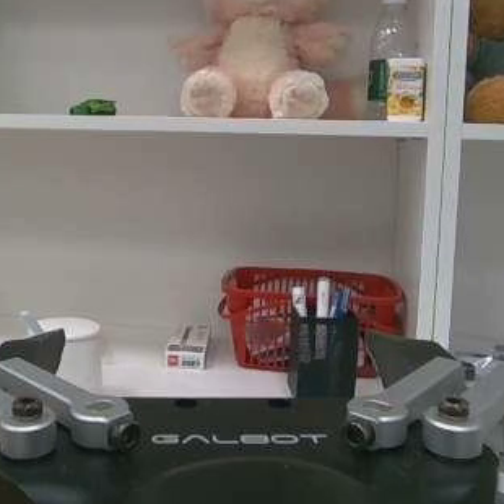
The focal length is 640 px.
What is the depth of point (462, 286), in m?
0.988
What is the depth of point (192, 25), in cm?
103.1
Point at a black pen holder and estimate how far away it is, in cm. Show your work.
Position in the image: (325, 345)
Endpoints: (290, 355), (356, 355)
Apparent span = 356 - 290 = 66 px
Real span ~ 8.0 cm
Depth = focal length * real span / apparent span = 640 * 8.0 / 66 = 77.6 cm
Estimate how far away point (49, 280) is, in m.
1.113
